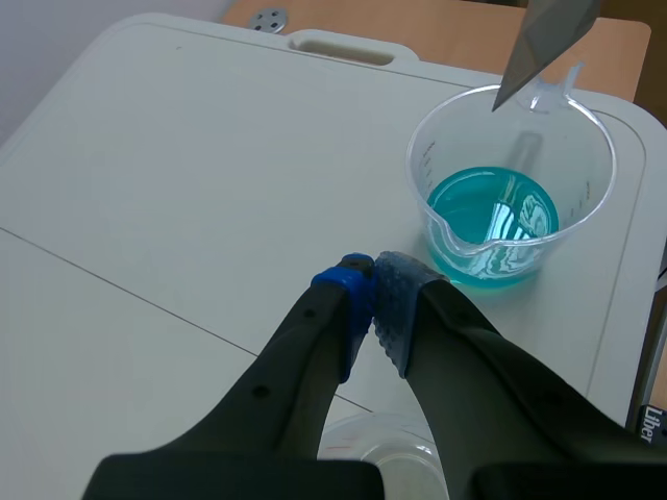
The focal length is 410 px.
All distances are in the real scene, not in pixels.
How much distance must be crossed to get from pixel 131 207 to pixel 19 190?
0.421ft

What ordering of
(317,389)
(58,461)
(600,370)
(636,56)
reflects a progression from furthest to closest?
(636,56) > (58,461) > (600,370) > (317,389)

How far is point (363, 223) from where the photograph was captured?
0.29 metres

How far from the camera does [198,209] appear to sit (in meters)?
0.33

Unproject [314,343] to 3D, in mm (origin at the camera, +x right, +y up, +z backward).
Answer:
(-5, -17, -83)

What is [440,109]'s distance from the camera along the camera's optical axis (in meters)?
0.23

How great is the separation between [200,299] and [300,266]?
0.08 m

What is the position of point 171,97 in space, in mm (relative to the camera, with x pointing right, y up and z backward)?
(-158, 153, -388)

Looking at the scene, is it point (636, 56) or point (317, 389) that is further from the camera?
point (636, 56)

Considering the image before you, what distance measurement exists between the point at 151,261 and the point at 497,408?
29.8 centimetres

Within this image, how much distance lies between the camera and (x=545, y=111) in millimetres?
222

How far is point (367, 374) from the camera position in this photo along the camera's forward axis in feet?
0.82

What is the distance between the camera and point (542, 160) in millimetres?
239

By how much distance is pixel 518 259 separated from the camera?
216mm

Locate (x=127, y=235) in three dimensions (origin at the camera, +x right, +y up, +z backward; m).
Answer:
(-0.169, 0.018, -0.329)

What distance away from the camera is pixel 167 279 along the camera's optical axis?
30.5 cm

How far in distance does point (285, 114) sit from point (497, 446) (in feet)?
1.08

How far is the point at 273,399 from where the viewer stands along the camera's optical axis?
68 mm

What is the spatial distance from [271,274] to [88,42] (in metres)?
0.52

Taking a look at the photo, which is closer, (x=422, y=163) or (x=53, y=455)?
(x=422, y=163)

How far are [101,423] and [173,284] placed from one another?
10.2 centimetres

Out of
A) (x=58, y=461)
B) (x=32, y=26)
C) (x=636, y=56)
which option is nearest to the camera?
(x=58, y=461)
